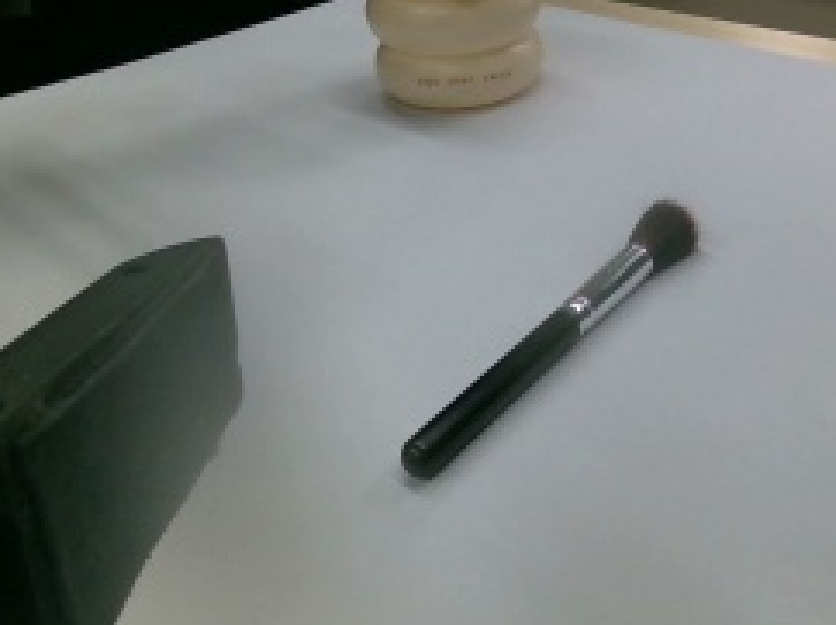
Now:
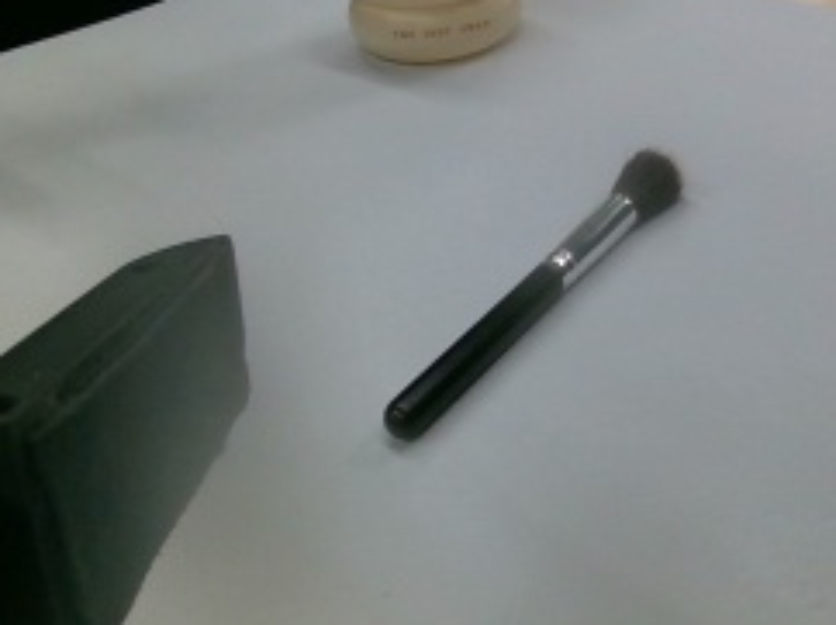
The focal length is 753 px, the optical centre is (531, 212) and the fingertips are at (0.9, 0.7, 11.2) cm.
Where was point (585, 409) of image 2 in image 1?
[600, 452]
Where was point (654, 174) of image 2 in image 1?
[670, 224]
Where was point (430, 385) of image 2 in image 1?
[448, 423]
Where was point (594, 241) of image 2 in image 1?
[610, 288]
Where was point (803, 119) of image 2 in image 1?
[818, 175]
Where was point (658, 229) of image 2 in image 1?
[673, 278]
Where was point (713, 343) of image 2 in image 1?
[727, 392]
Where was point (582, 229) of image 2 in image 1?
[598, 277]
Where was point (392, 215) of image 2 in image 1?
[411, 258]
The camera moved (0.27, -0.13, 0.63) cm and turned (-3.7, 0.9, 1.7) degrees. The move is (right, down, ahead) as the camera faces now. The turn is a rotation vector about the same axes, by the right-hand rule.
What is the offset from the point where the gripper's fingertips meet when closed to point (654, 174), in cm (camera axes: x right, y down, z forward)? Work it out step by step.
Match in image 1: (670, 224)
Lens distortion: small
With the camera's turn undone = (670, 224) rotated by (3.7, -0.9, -1.7) degrees = (658, 171)
Shift in x = 658 - 654 = 4 px, too small to triangulate
Depth by eye ~ 28.0 cm
Right of the camera = (x - centre x) * depth / focal length = (654 - 531) * 28.0 / 753 = 4.6 cm
Down from the camera = (y - centre y) * depth / focal length = (174 - 212) * 28.0 / 753 = -1.4 cm
From the fingertips = (right, down, depth) - fingertips = (4.6, -1.4, 28.0) - (0.9, 0.7, 11.2) = (3.7, -2.1, 16.8) cm
Between the fingers? no
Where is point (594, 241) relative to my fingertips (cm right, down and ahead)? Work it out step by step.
Match in image 1: (610, 288)
Lens distortion: small
With the camera's turn undone = (610, 288) rotated by (3.7, -0.9, -1.7) degrees = (599, 237)
Shift in x = 599 - 594 = 5 px, too small to triangulate
Depth by eye ~ 25.9 cm
Right of the camera = (x - centre x) * depth / focal length = (594 - 531) * 25.9 / 753 = 2.2 cm
Down from the camera = (y - centre y) * depth / focal length = (241 - 212) * 25.9 / 753 = 1.0 cm
From the fingertips = (right, down, depth) - fingertips = (2.2, 1.0, 25.9) - (0.9, 0.7, 11.2) = (1.3, 0.3, 14.7) cm
Between the fingers? no
